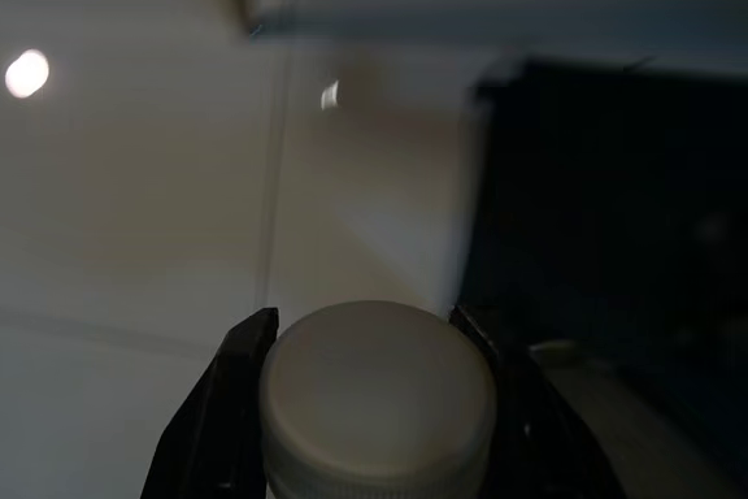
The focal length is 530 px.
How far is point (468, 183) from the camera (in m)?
0.588
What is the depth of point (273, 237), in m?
0.623
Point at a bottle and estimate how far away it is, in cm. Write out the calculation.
Location: (377, 391)
Opposite edges: (262, 443), (488, 443)
Size in the image = 488 - 262 = 226 px
True size ~ 3.2 cm
Distance = focal length * true size / size in the image = 530 * 3.2 / 226 = 7.5 cm
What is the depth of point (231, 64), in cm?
59.0
